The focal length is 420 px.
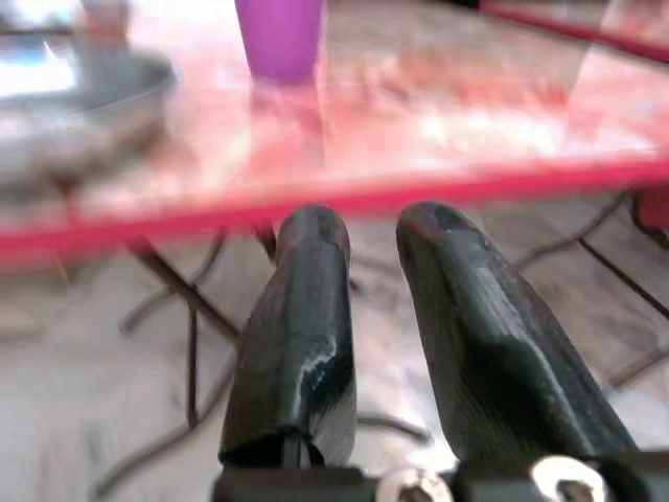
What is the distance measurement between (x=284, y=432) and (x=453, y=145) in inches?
8.74

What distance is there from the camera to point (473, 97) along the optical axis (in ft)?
1.092

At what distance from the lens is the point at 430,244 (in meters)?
0.078

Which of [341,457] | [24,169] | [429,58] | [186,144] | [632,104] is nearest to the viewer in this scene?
[341,457]

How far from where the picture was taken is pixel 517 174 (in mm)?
223

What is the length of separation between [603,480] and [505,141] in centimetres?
23.3

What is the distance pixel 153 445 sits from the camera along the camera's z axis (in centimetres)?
83.7

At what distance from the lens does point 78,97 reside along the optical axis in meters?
0.262

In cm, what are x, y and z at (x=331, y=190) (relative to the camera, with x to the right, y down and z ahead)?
(-0.1, -2.8, 20.5)

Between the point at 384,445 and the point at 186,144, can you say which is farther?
the point at 384,445

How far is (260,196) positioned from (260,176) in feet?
0.066

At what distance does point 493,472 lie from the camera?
0.189 ft

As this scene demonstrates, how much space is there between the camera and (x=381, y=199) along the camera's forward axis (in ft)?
0.672

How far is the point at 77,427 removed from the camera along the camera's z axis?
87.0 cm

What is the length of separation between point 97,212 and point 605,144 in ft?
0.945

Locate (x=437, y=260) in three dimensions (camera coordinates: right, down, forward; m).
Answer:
(0.018, 0.002, 0.074)

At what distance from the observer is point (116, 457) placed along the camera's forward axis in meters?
0.819

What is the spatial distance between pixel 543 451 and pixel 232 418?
0.051 meters

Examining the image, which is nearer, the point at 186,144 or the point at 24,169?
the point at 24,169

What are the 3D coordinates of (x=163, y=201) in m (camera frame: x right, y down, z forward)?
(-0.079, -0.022, 0.194)

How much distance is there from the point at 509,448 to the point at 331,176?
16.4 centimetres

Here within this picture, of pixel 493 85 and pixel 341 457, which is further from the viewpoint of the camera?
pixel 493 85

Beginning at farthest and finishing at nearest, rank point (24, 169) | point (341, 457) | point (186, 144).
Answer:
point (186, 144) > point (24, 169) > point (341, 457)
